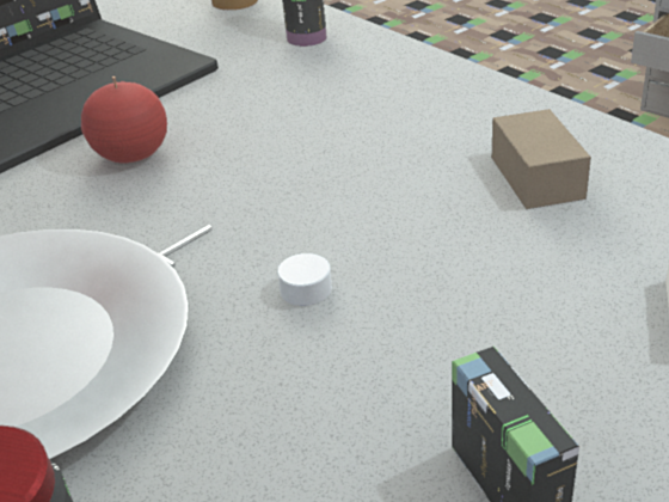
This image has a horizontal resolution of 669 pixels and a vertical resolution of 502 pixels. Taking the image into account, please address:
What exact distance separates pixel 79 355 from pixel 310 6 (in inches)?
21.14

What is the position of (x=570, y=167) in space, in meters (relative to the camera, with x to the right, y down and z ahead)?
(0.192, -0.068, 0.702)

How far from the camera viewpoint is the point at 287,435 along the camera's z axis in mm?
542

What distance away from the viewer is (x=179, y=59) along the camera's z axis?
984 mm

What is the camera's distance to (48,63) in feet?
3.261

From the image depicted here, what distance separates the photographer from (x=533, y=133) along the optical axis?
28.99 inches

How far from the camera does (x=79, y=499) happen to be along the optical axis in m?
0.517

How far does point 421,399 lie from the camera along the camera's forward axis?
556 mm

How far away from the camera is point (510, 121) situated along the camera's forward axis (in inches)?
29.76

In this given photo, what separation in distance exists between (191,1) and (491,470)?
0.864 meters

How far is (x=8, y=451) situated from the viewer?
0.357m

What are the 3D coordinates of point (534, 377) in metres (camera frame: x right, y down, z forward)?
(0.130, 0.082, 0.564)

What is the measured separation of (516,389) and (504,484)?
0.168 ft

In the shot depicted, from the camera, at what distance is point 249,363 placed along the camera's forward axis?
596 millimetres

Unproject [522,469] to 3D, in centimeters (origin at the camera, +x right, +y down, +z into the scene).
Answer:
(9.4, 10.9, 43.1)
